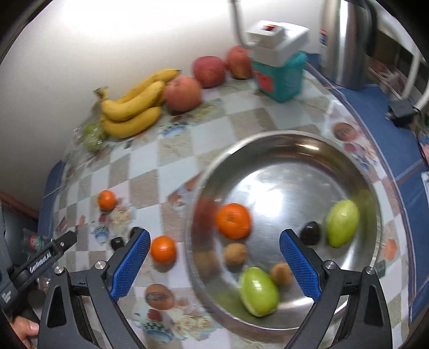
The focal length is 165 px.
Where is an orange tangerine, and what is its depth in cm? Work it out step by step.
Pixel: (232, 220)
Edges: (230, 203), (236, 240)
Size in pixels = √((236 − 230)² + (240 − 203)²) = 37 px
True size ≈ 4.0 cm
Distance = focal length × true size ÷ size in pixels = 165 × 4.0 ÷ 37 = 17.8 cm
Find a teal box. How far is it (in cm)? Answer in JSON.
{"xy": [278, 75], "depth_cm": 19.6}
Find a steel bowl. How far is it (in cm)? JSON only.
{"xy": [289, 139], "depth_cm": 18.7}
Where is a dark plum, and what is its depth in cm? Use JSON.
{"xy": [310, 234], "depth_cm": 14.7}
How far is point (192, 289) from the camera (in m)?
0.176
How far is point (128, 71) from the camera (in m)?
0.304
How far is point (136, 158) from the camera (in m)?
0.288
